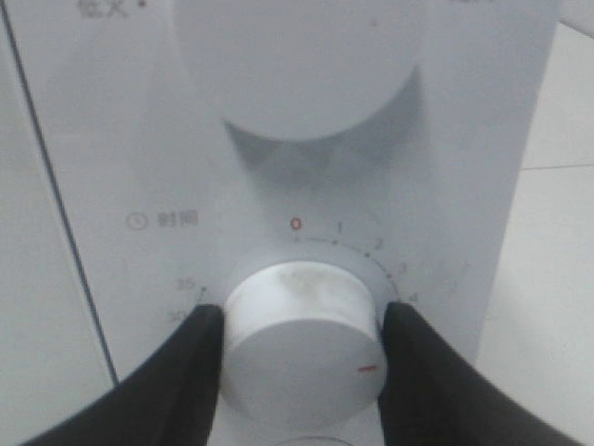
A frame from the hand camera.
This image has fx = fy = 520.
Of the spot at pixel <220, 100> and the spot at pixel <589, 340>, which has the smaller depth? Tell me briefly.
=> Pretty sure it's the spot at pixel <220, 100>.
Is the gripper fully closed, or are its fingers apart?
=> Its fingers are apart.
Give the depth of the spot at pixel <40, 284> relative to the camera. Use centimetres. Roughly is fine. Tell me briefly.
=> About 11 cm.
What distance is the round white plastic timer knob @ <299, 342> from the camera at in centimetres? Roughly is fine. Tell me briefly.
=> 11 cm, roughly.
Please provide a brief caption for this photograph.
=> Robot gripper at an appliance's timer knob
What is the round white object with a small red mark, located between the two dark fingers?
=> It is a control knob for setting the time on an appliance.
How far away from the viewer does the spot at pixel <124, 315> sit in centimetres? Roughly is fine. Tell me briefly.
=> It's roughly 12 cm from the lens.
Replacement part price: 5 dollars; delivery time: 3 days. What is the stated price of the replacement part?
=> 5 dollars
